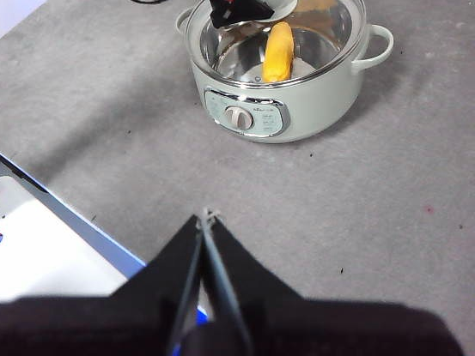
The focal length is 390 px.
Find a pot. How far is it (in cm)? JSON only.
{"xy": [285, 106], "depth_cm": 48.7}
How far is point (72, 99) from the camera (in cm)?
73.0
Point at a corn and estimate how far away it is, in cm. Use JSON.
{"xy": [278, 51], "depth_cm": 54.7}
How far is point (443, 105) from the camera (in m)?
0.553
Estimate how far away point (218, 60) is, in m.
0.611
